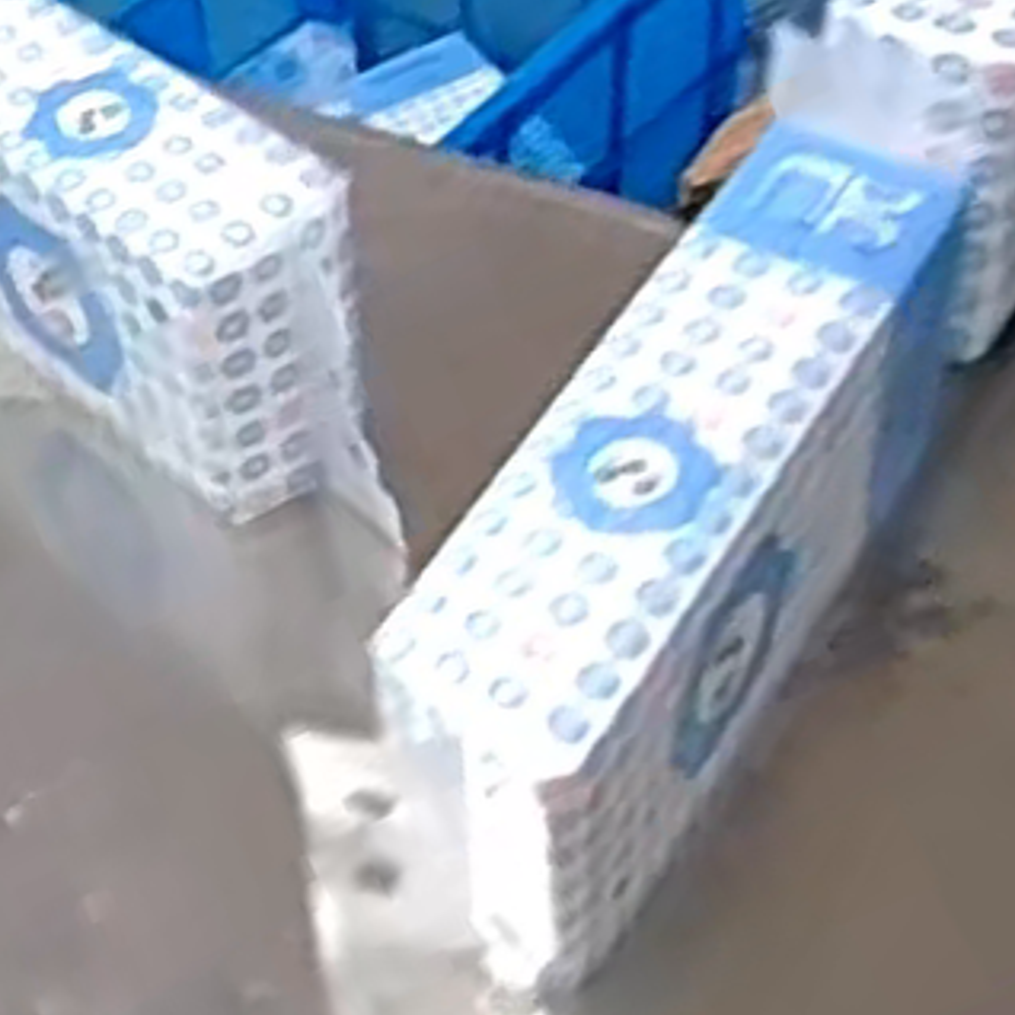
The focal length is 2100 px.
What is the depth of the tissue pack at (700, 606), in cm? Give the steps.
Opposite edges: (967, 190), (476, 927)
True span ≈ 35.2 cm
Span in pixels = √((967 - 476)² + (927 - 190)²) = 886 px
Distance from the camera = focal length × true span / span in pixels = 2100 × 35.2 / 886 = 83.4 cm
